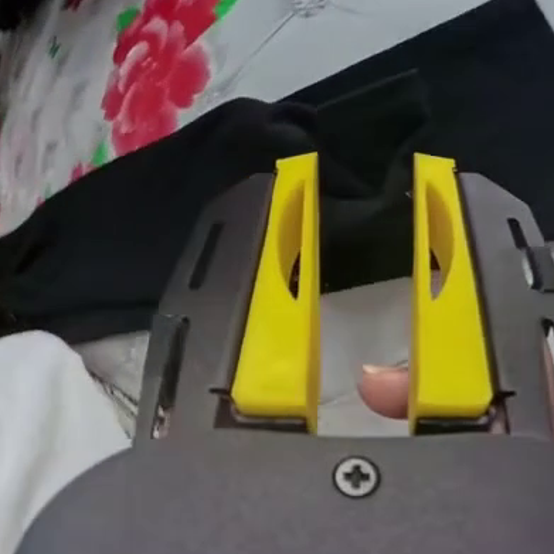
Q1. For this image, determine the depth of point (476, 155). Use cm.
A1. 18.9cm

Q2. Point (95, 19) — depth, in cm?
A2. 48.9cm

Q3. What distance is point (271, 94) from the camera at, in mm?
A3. 275mm

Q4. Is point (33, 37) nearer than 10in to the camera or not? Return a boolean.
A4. false

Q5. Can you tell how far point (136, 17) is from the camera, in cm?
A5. 40.8cm

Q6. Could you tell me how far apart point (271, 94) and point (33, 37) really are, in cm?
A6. 80.4cm

